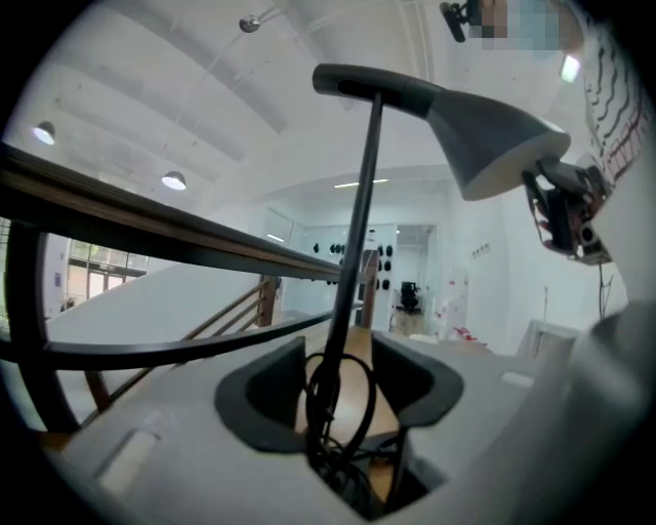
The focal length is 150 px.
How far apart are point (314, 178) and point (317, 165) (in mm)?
260

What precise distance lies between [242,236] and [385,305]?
372.0 centimetres

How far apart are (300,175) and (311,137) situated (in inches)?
36.19

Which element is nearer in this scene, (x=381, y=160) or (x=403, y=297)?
(x=381, y=160)

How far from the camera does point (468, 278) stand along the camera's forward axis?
2.000 m

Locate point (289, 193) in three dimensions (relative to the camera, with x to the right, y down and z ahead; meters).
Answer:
(-0.771, -1.192, 2.471)

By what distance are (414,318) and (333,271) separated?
4783 millimetres

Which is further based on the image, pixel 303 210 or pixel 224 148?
pixel 303 210

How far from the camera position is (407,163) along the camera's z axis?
1.507 meters

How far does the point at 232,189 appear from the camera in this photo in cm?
332.9

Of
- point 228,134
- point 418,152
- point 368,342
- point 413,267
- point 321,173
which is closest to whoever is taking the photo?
point 368,342

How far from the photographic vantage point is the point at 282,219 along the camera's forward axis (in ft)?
13.177

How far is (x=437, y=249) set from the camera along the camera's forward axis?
10.869 ft

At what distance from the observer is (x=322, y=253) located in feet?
14.210

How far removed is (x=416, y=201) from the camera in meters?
3.535

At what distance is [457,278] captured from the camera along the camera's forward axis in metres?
2.183

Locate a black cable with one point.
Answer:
[372,403]

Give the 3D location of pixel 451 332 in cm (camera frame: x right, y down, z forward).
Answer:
(166.7, 100.3, 178.7)
